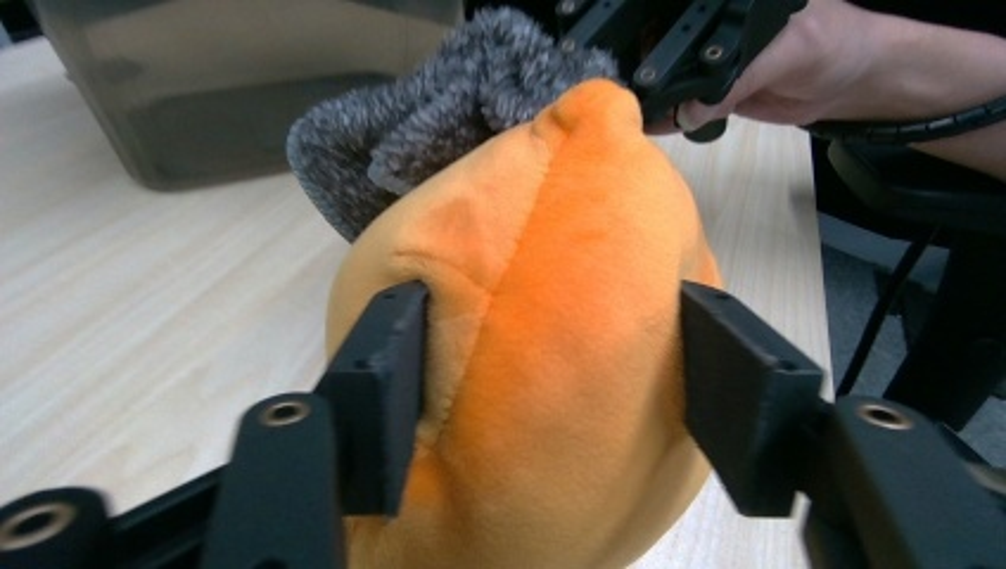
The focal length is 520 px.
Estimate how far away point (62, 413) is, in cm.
19.2
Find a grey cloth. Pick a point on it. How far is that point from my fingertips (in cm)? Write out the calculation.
Where the fingertips would meet: pixel (549, 314), depth ≈ 11.2 cm
Grey cloth: pixel (383, 136), depth ≈ 16.2 cm
Forward = object depth − fingertip depth = 16.2 − 11.2 = 5.0 cm
Right of the fingertips ≈ -4.8 cm
Down from the fingertips ≈ -5.3 cm
Distance = √(forward² + right² + down²) = √(5.0² + (-4.8)² + (-5.3)²) = 8.7 cm
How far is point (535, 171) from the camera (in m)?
0.10
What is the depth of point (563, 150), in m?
0.10
